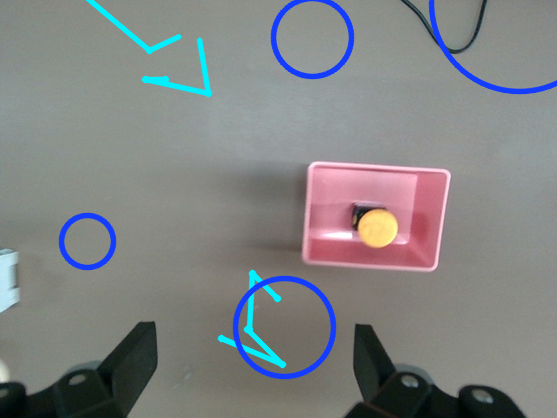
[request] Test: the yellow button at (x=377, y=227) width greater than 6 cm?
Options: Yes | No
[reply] No
